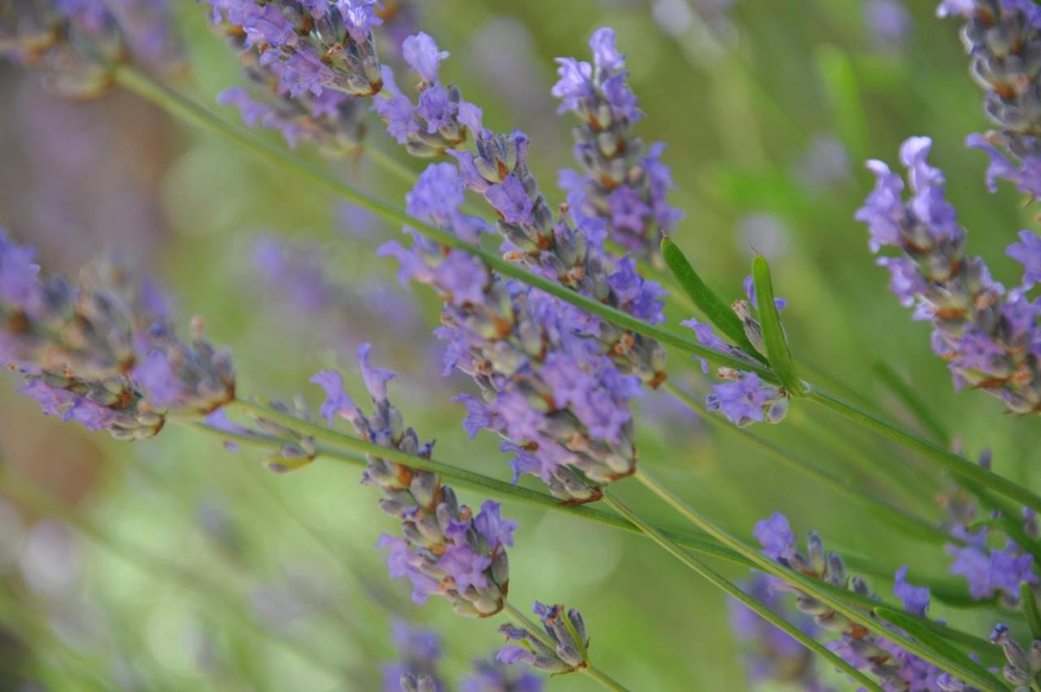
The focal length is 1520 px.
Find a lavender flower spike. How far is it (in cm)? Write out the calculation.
Pixel: (524, 357)
Opposite edges: (411, 192), (608, 479)
Apparent size = sqrt((608 - 411)^2 + (479 - 192)^2) = 348 px
Actual size: about 3.6 cm
Depth = focal length * actual size / apparent size = 1520 * 3.6 / 348 = 15.7 cm
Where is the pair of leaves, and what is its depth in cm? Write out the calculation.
Pixel: (734, 321)
Opposite edges: (664, 240), (805, 383)
Apparent size = sqrt((805 - 664)^2 + (383 - 240)^2) = 201 px
Actual size: about 2.1 cm
Depth = focal length * actual size / apparent size = 1520 * 2.1 / 201 = 15.9 cm
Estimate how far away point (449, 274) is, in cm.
15.4
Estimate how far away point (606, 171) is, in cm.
18.8
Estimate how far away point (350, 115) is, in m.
0.202
